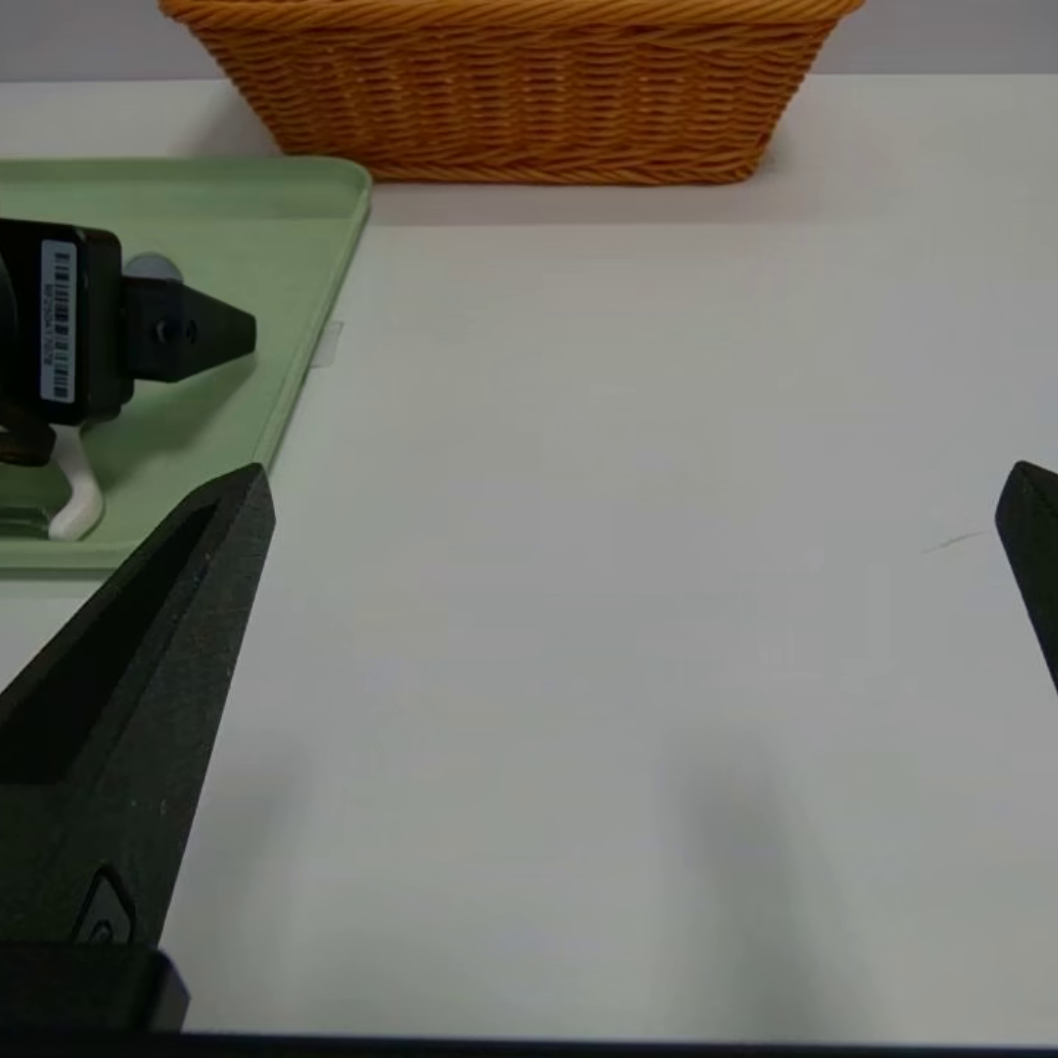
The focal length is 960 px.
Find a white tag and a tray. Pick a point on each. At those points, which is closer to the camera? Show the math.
White tag: pixel (55, 252), depth ≈ 24.0 cm
Tray: pixel (252, 218), depth ≈ 42.3 cm
Comparison: 24.0 < 42.3
Closer to the camera: white tag
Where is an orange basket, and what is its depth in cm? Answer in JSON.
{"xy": [441, 90], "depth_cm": 41.0}
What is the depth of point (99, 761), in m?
0.073
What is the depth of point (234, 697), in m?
0.230
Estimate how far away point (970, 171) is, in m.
0.456
